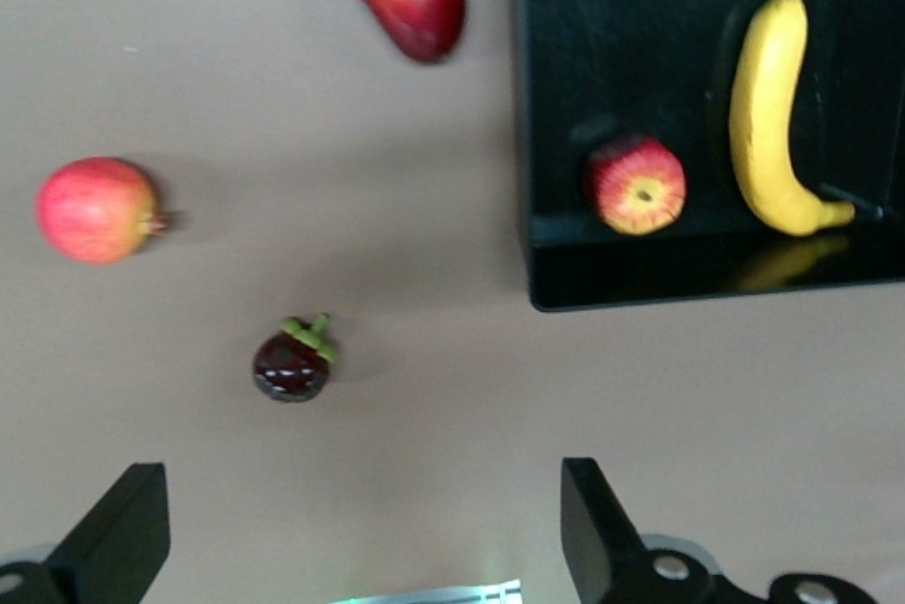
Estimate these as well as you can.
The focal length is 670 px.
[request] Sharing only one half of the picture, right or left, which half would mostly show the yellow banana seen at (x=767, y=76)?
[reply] right
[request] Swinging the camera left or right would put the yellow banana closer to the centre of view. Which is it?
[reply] right
